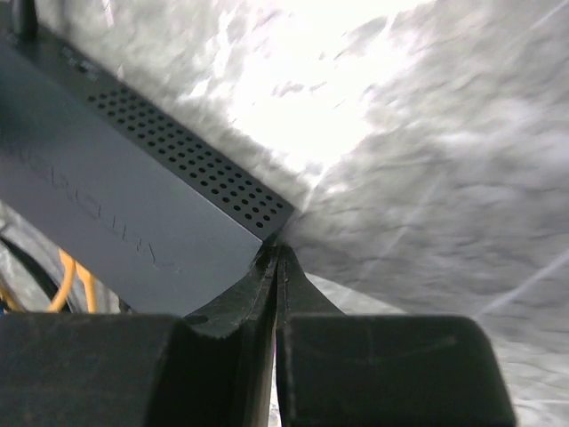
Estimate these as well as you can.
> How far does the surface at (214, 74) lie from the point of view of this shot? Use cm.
The surface at (214, 74) sits about 12.6 centimetres away.
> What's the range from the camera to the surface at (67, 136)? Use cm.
Its depth is about 14.1 centimetres.
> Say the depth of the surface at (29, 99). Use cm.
The depth is 14.1 centimetres.
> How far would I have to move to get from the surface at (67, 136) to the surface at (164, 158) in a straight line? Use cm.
Around 4.9 centimetres.
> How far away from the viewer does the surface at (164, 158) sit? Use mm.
It's about 127 millimetres away.
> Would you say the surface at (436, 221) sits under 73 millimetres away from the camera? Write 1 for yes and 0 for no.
0
